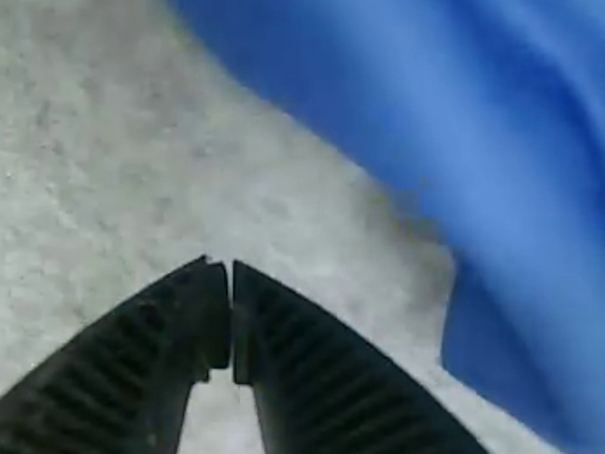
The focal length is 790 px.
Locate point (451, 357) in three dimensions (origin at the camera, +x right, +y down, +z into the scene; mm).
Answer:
(33, 29, 179)

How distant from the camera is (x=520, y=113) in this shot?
0.446ft

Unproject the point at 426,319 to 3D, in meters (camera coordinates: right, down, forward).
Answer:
(0.027, 0.020, 0.175)

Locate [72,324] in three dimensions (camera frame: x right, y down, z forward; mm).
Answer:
(-55, 23, 188)

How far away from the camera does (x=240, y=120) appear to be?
5.75 inches

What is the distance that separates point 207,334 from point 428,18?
0.203 feet

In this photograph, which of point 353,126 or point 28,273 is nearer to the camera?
point 353,126

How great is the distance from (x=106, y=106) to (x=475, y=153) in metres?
0.068

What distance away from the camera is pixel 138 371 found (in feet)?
0.345

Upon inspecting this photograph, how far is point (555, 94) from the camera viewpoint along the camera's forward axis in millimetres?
135

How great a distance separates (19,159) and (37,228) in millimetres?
19

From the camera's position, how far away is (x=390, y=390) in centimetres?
10.2

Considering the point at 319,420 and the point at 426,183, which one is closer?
the point at 319,420

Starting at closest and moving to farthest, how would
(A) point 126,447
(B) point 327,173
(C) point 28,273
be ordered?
(A) point 126,447
(B) point 327,173
(C) point 28,273

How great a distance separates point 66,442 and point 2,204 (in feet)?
0.284

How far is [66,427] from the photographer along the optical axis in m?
0.095

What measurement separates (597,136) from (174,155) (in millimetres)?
77

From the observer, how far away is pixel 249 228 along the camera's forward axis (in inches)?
6.42

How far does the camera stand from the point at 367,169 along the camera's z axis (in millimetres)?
147

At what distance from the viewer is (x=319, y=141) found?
14.7 cm

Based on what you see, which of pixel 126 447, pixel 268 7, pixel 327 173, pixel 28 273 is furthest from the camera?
pixel 28 273

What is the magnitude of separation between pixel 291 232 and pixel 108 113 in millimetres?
44

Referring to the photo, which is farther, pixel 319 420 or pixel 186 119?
pixel 186 119
